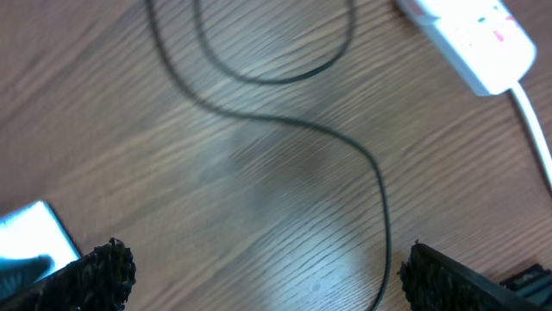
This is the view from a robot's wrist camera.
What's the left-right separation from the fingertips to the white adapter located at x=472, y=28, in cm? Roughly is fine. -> 19 right
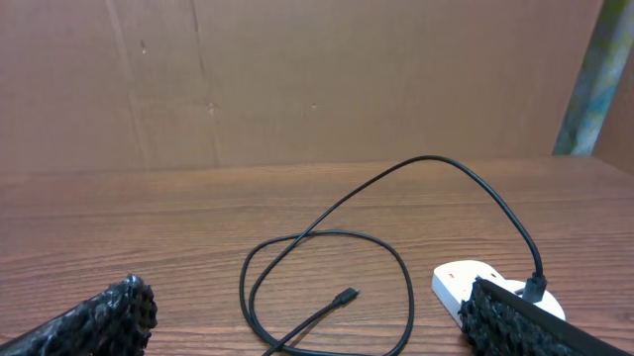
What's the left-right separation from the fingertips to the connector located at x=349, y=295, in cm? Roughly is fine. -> 3 right
